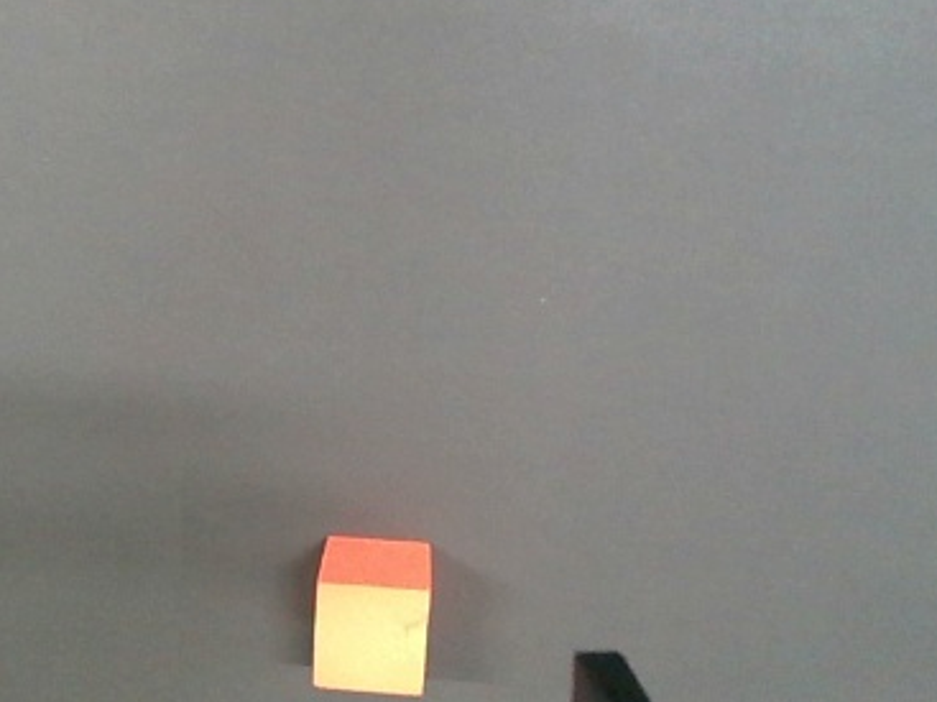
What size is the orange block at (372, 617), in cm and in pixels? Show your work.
Real size ≈ 8.2 cm
Opposite edges: (367, 690), (378, 539)
Apparent size = sqrt((378 - 367)^2 + (690 - 539)^2) = 151 px
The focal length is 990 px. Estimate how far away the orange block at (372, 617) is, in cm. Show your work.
Depth = focal length * real size / apparent size = 990 * 8.2 / 151 = 53.8 cm
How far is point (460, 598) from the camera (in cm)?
57.9
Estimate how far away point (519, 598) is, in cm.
57.6
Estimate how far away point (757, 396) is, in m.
0.538
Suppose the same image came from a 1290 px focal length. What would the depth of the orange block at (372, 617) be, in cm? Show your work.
Depth = focal length * real size / apparent size = 1290 * 8.2 / 151 = 70.1 cm
